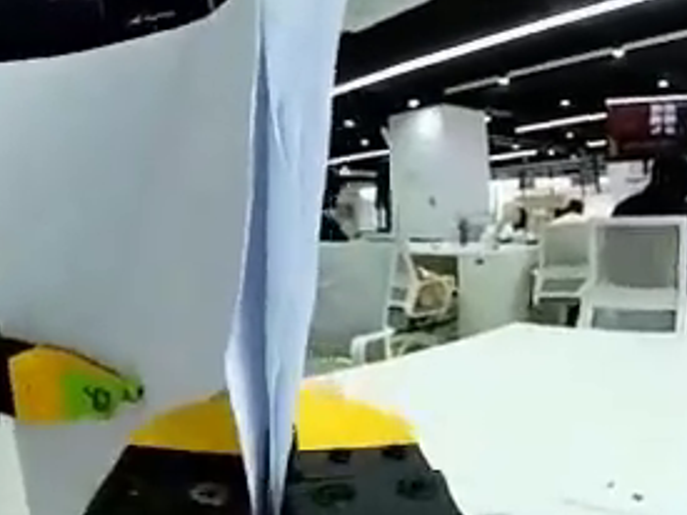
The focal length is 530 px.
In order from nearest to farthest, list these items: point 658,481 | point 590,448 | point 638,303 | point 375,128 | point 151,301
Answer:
1. point 151,301
2. point 658,481
3. point 590,448
4. point 638,303
5. point 375,128

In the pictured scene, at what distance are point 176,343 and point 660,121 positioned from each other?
3051mm

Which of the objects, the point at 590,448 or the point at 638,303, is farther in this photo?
the point at 638,303

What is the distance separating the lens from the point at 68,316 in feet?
0.615

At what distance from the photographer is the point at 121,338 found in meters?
0.184

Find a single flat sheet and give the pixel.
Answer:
(108, 201)

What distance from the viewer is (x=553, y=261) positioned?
11.503ft

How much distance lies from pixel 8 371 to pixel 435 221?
19.691 feet

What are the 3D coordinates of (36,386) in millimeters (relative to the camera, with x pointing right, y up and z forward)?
(-115, -55, 175)

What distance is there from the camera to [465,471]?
456 mm

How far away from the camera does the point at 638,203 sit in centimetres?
201.6

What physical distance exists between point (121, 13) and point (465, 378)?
0.738 m

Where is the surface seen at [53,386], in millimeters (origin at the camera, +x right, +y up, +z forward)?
(-108, -54, 177)

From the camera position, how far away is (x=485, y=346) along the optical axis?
0.939 meters

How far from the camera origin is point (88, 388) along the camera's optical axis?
18.0 cm

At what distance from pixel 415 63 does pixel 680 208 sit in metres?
3.690

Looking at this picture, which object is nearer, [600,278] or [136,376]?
[136,376]

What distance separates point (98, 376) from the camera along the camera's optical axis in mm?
182
